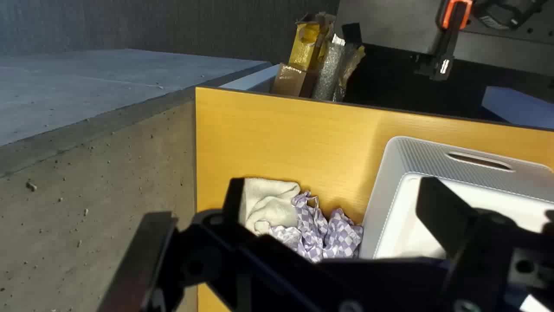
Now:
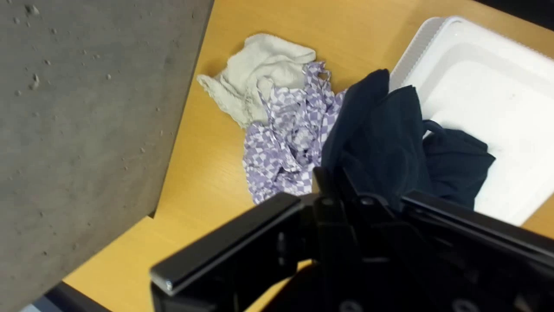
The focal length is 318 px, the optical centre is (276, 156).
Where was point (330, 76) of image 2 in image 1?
[318, 201]
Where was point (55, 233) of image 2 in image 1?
out of view
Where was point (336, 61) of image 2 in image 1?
[320, 188]
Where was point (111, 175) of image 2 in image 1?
out of view
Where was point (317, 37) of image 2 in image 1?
[296, 171]
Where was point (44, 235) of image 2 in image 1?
out of view
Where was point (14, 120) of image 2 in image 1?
out of view
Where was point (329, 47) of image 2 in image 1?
[310, 178]
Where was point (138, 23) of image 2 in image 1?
[137, 236]
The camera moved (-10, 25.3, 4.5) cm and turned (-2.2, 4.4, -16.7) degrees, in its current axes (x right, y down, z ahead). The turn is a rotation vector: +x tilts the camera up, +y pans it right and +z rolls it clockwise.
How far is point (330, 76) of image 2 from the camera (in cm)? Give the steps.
Match in image 1: (318, 201)
Lens distortion: small
Without the rotation = (318, 201) rotated by (2.2, -4.4, 16.7) degrees = (281, 195)
Parallax in y = 195 − 76 = 119 px
Pixels from centre = 195 − 156 = 39 px
Depth = (focal length × move down − pixels from centre × move ahead) ÷ parallax = (318 × 25.3 − 39 × 4.5) ÷ 119 = (8045.4 − 175.5) ÷ 119 = 7869.9 ÷ 119 = 66.1 cm
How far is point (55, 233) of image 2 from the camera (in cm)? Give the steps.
Match in image 1: out of view, so can't triangulate
Depth by eye ≈ 55.9 cm
